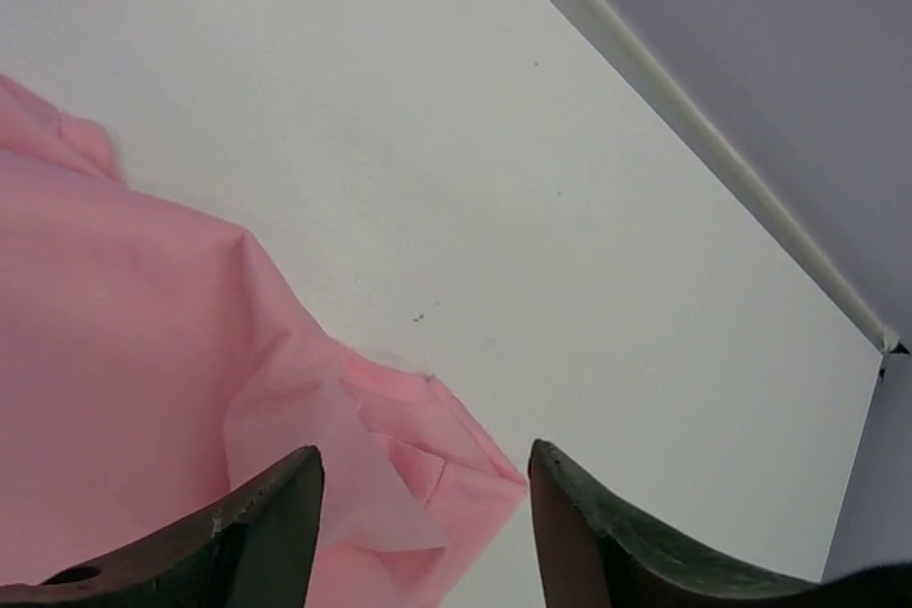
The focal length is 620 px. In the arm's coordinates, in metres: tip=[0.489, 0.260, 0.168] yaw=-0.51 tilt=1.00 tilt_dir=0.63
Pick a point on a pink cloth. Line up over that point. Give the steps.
Pink cloth: pixel (139, 361)
Going straight down, the gripper lands at: (268, 426)
Gap right in the image ≈ -0.049 m
Gap up in the image ≈ 0.026 m
Image right, in the arm's axes = (cos(yaw), sin(yaw)) = (cos(-0.51), sin(-0.51)) = (0.873, -0.488)
Image up, in the arm's axes = (-sin(yaw), cos(yaw)) = (0.488, 0.873)
Move = gap right × image right + gap up × image up = -0.049 × (0.873, -0.488) + 0.026 × (0.488, 0.873) = (-0.030, 0.047) m
Goal = tip + move = (0.489, 0.260) + (-0.030, 0.047) = (0.459, 0.307) m
Length of the move = √((-0.030)² + 0.047²) = 0.056 m
Lined up already (within 0.02 m)? 0.056 ≥ 0.02, so no
